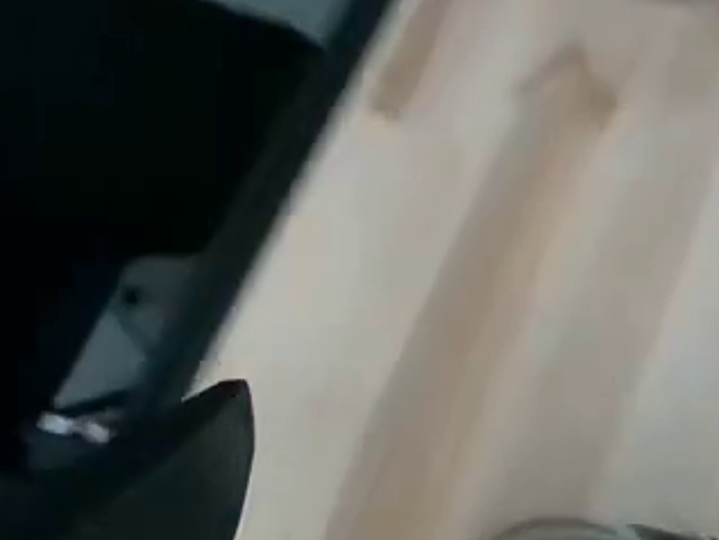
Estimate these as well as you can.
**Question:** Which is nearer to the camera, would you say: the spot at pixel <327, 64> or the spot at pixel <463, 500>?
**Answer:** spot at pixel <463, 500>

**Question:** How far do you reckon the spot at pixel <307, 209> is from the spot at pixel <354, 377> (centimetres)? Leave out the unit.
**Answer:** 6.1

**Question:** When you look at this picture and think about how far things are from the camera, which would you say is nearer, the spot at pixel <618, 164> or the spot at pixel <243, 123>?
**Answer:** spot at pixel <618, 164>

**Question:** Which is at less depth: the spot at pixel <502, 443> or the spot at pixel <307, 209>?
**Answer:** spot at pixel <502, 443>

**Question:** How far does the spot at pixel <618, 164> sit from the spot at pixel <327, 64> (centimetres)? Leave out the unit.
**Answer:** 11.0

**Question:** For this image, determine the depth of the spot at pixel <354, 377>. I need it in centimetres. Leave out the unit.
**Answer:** 23.9

